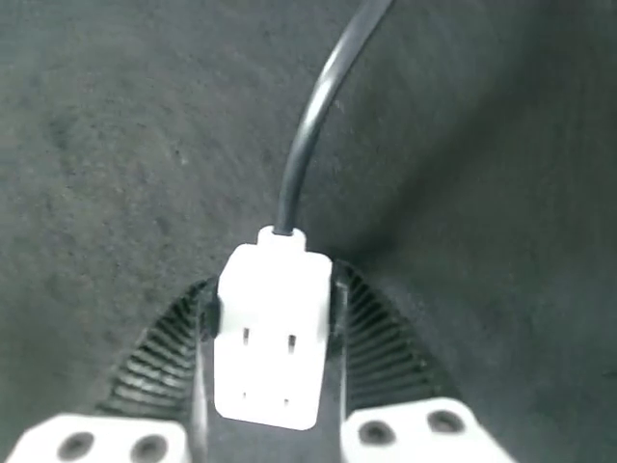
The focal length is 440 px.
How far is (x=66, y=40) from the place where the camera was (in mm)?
161

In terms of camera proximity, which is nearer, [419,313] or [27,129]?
[419,313]

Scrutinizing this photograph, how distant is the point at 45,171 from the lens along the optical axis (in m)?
0.172

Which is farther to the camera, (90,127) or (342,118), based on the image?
(90,127)

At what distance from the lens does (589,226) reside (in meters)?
0.122

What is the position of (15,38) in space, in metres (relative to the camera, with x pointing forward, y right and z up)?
(0.168, -0.111, 0.072)

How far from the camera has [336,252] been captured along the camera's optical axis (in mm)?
141

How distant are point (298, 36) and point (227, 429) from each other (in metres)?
0.139

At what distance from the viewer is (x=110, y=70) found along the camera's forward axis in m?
0.157

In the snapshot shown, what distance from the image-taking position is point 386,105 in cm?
13.2

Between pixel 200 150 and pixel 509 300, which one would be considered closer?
pixel 509 300

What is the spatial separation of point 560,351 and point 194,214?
123 millimetres

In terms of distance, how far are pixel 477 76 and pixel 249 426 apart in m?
0.139

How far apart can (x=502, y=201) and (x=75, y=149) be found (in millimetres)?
150

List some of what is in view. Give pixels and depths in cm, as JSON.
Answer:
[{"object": "white connector block", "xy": [270, 333], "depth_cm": 12.0}]

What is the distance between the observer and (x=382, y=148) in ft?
0.438

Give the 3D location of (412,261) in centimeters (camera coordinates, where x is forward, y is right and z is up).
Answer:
(13.5, 3.4, -1.1)

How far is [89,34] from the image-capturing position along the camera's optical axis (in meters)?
0.158
